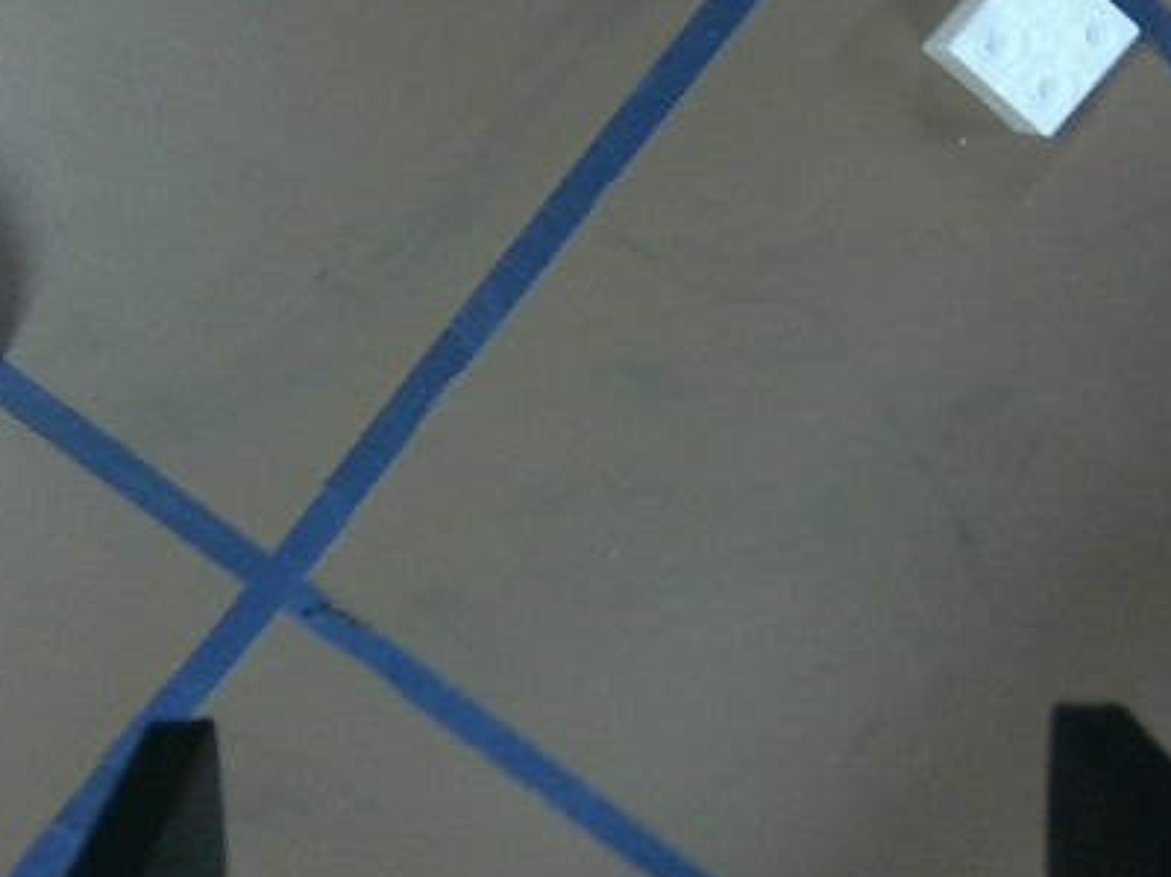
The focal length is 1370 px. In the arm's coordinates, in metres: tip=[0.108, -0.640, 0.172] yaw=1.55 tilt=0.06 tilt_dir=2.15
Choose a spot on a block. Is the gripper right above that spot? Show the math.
Block: at (1031, 39)
Spot straight below the gripper: (541, 431)
Offset right in the picture ≈ 0.112 m
Offset up in the picture ≈ 0.091 m
Picture right, in the arm's axes = (cos(yaw), sin(yaw)) = (cos(1.55), sin(1.55)) = (0.021, 1.000)
Picture up, in the arm's axes = (-sin(yaw), cos(yaw)) = (-1.000, 0.021)
Move = offset right × picture right + offset up × picture up = 0.112 × (0.021, 1.000) + 0.091 × (-1.000, 0.021) = (-0.089, 0.114) m
New position = tip + move = (0.108, -0.640) + (-0.089, 0.114) = (0.019, -0.526) m
Distance to move = √((-0.089)² + 0.114²) = 0.145 m
Lined up (within 0.02 m)? 0.145 ≥ 0.02, so no
